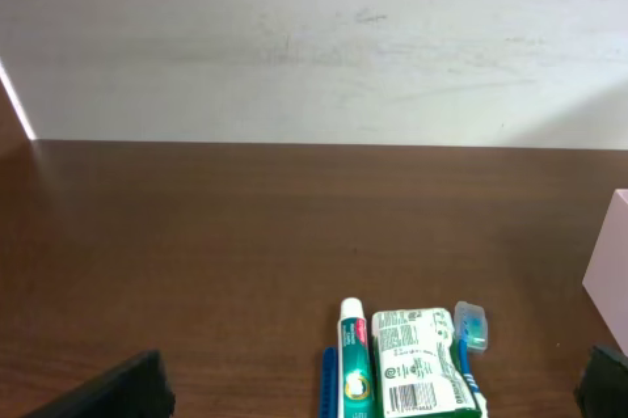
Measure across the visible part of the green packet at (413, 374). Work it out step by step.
Actual size ≈ 4.9 cm
Edges: (376, 377), (457, 371)
Apparent size = sqrt((457 - 376)^2 + (377 - 371)^2) = 81 px
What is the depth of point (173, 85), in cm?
58.7
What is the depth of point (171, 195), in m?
0.498
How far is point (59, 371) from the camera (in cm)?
29.0
